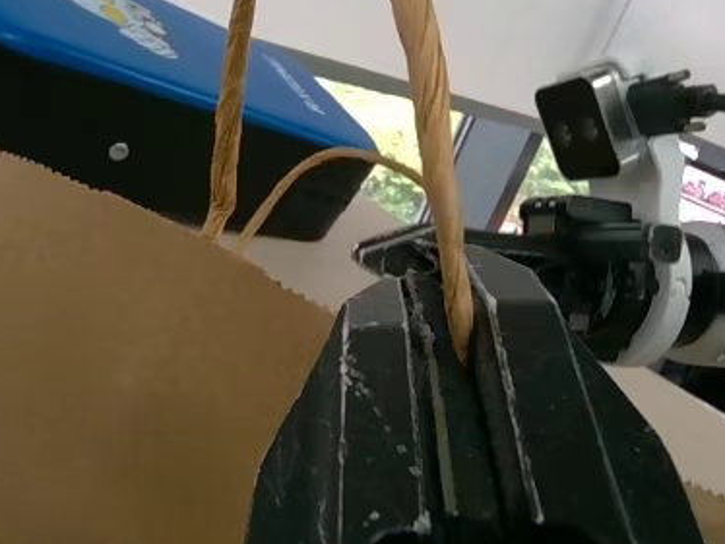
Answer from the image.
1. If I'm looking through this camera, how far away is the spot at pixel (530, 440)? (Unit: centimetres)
Roughly 6.1 centimetres
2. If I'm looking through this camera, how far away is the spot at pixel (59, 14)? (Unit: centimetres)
Roughly 46.8 centimetres
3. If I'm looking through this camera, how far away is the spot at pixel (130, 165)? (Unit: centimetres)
Roughly 51.0 centimetres
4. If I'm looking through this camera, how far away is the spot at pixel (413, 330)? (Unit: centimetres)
Roughly 7.4 centimetres
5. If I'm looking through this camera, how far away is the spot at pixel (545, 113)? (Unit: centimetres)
Roughly 30.5 centimetres
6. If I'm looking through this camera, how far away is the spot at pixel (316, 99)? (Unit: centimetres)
Roughly 65.2 centimetres
